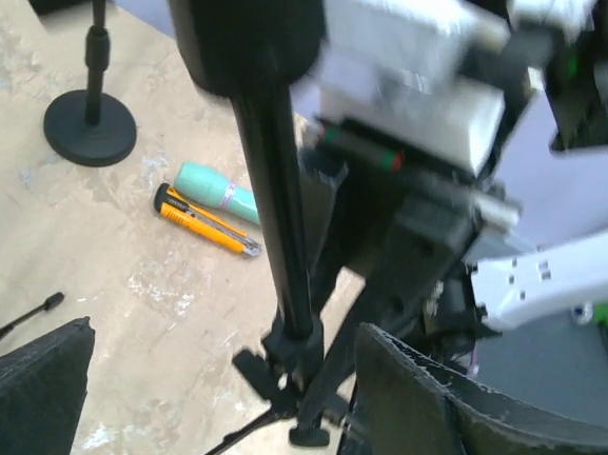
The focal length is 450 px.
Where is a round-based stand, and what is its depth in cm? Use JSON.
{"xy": [91, 144], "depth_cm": 53.9}
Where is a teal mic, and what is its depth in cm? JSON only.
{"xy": [199, 183], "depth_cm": 54.1}
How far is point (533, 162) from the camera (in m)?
0.67
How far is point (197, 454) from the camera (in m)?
0.45
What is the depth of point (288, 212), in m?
0.10
